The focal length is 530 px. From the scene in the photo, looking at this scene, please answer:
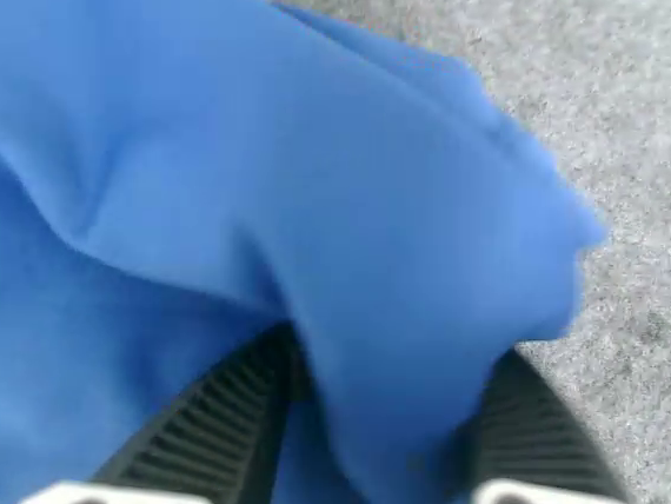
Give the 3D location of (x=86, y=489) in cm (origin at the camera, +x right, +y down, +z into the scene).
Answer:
(-3.4, 3.3, 7.5)

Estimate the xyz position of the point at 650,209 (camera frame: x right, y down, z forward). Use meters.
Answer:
(0.120, -0.016, 0.202)

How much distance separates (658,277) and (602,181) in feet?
0.136

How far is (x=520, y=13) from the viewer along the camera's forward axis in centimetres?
20.4

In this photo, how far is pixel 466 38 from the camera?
0.660 feet

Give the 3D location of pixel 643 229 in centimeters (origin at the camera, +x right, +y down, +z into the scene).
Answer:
(11.7, -0.9, 20.2)

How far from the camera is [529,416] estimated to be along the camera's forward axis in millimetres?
95

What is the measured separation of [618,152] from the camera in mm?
203

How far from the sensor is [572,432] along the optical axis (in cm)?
9.0

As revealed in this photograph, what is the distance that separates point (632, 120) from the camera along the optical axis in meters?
0.203

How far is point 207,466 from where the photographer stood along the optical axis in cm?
8.6

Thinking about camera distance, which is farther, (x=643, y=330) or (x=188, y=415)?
(x=643, y=330)

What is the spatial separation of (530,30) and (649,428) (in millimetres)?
156

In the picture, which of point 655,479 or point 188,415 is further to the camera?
point 655,479

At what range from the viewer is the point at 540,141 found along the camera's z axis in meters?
0.201

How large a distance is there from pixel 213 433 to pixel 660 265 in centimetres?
18.2

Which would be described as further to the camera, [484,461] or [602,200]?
[602,200]

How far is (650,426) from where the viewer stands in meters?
0.198

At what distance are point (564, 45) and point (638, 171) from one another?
2.21 inches

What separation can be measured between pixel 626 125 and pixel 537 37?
4.8 cm
